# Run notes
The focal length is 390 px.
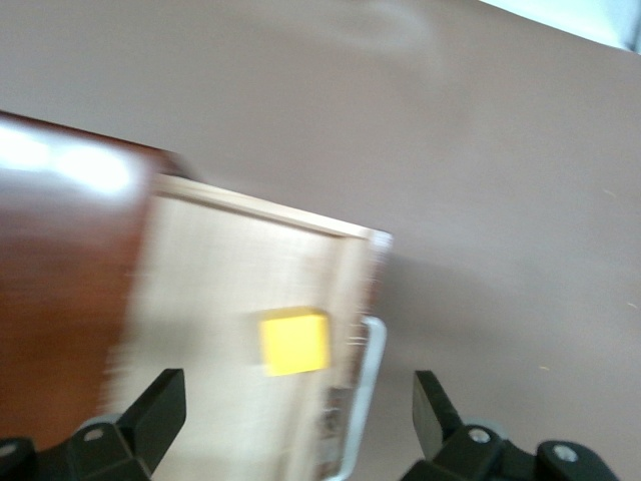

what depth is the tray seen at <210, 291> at about 14.4 inches
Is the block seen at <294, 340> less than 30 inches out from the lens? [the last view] yes
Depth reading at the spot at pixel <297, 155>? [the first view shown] about 19.5 inches
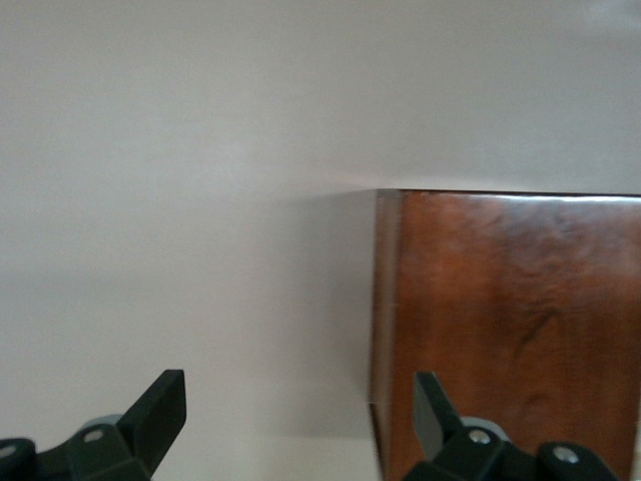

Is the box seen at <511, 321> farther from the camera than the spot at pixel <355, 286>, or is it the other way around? the spot at pixel <355, 286>
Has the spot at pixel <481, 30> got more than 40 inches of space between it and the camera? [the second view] no
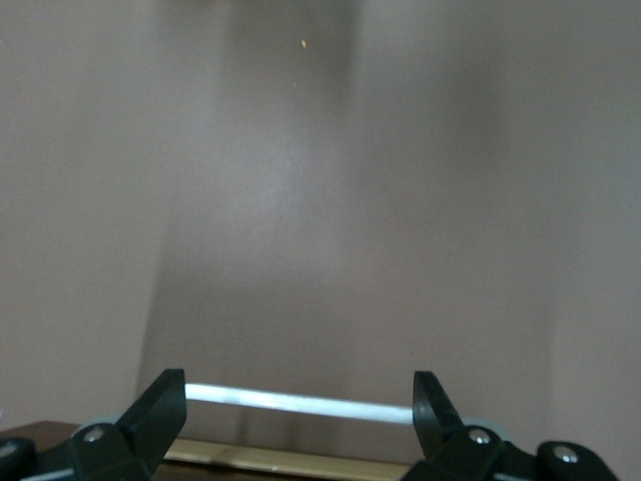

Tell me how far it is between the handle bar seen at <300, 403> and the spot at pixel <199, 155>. about 9.2 inches
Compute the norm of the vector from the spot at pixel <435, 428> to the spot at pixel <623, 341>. about 11.8 inches
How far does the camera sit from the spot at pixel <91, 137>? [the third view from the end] about 10.5 inches
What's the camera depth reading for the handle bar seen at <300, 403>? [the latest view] about 12.5 inches
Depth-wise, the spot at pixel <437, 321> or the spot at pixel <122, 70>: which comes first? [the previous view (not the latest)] the spot at pixel <437, 321>
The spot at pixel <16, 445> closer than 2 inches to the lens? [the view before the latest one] no
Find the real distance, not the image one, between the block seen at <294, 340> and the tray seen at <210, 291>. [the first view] about 3.6 inches
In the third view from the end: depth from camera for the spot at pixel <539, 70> about 21.4 inches
